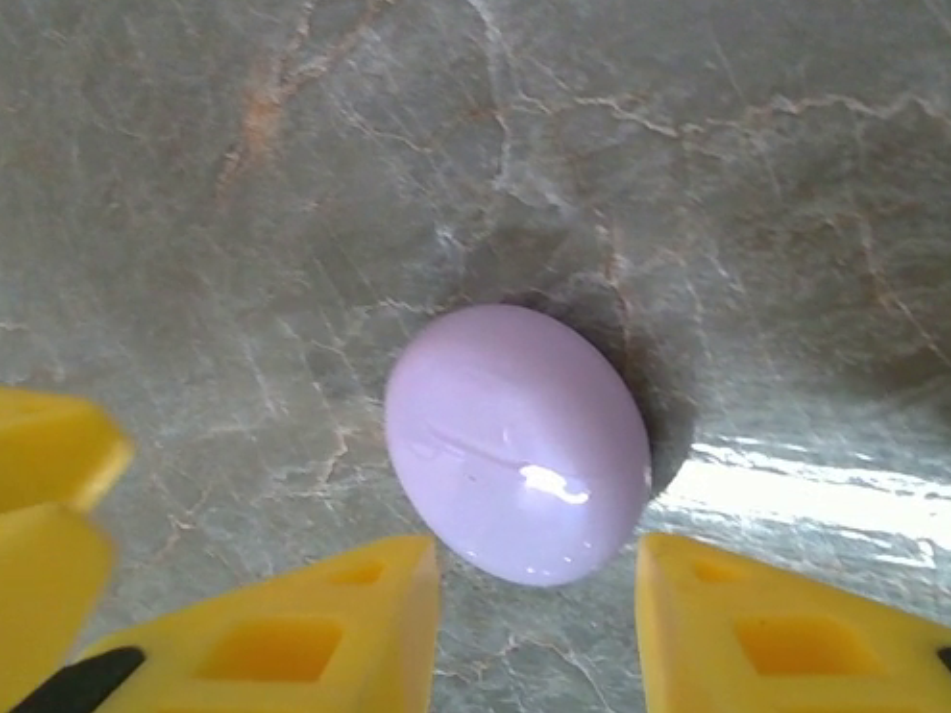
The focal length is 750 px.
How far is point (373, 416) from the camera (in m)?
0.166
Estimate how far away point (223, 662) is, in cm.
6.6
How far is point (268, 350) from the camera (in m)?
0.180
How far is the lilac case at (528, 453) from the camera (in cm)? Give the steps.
True size ~ 4.7 cm
Opposite edges: (414, 339), (621, 547)
Apparent size = sqrt((621 - 414)**2 + (547 - 339)**2) = 293 px
Distance from the camera = focal length * true size / apparent size = 750 * 4.7 / 293 = 12.0 cm
